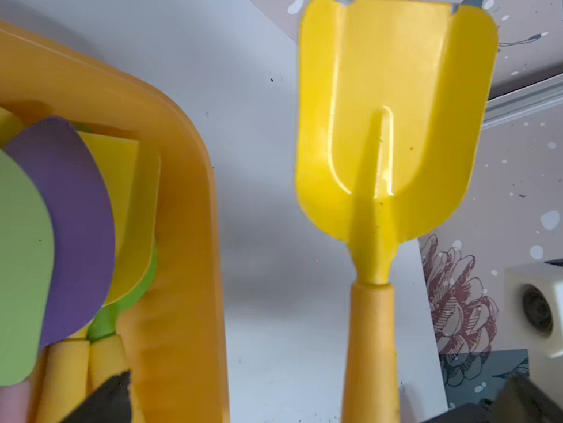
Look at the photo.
If the purple shovel at (x=49, y=150) were moved to the opposite side of the gripper, would it then be to the right of the gripper from the camera's view?
Answer: yes
Sliding the camera sideways to get the purple shovel at (x=49, y=150) out of the shot quickest, which way should it move, right or left?
Answer: right
